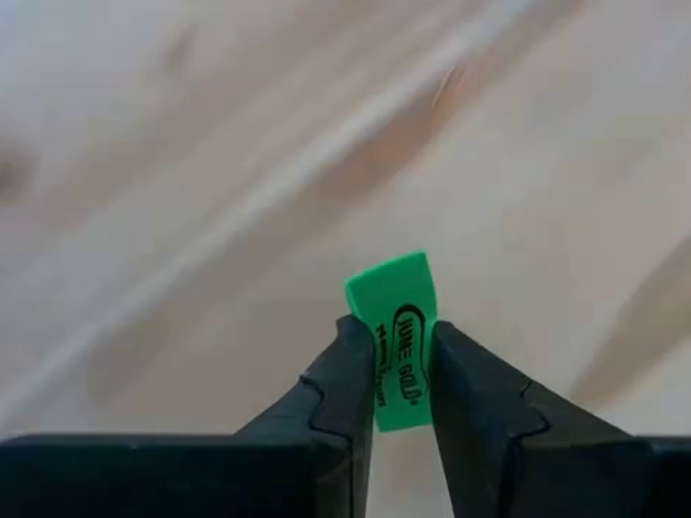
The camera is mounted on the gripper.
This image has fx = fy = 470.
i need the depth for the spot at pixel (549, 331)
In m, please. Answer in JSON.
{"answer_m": 0.141}
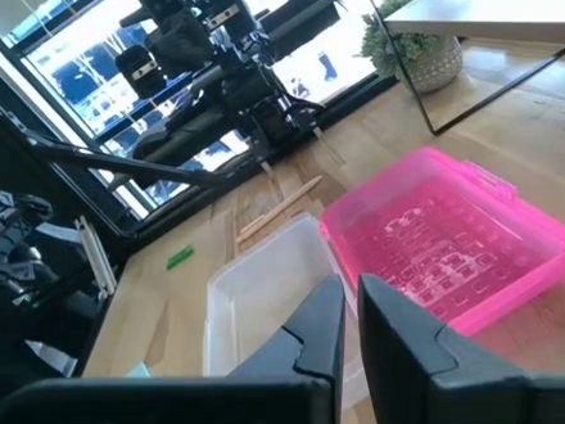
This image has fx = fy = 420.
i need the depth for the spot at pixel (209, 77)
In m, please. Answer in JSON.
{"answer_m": 0.601}
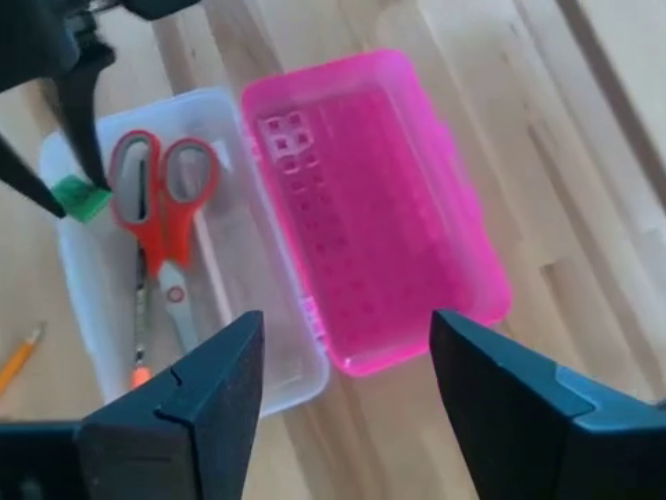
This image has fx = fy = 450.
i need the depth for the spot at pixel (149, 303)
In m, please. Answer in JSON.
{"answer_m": 0.308}
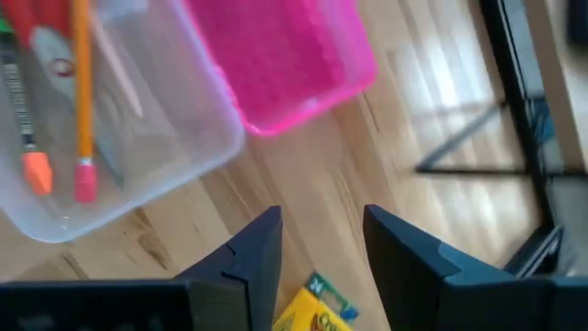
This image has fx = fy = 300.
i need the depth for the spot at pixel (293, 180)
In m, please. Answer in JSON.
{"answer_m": 0.264}
